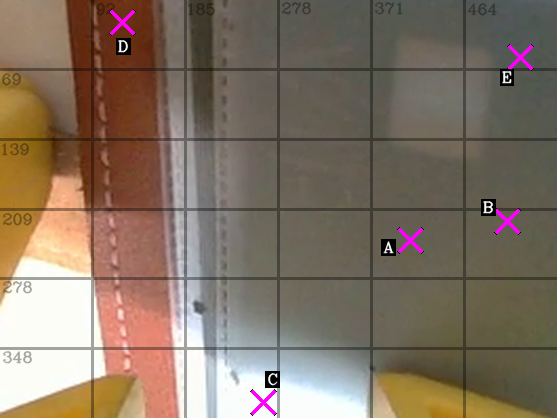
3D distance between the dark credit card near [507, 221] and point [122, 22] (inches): 1.8
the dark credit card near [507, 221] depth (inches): 3.2
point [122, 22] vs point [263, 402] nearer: point [122, 22]
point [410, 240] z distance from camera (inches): 3.4
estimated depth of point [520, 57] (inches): 2.8
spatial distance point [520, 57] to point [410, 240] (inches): 0.9
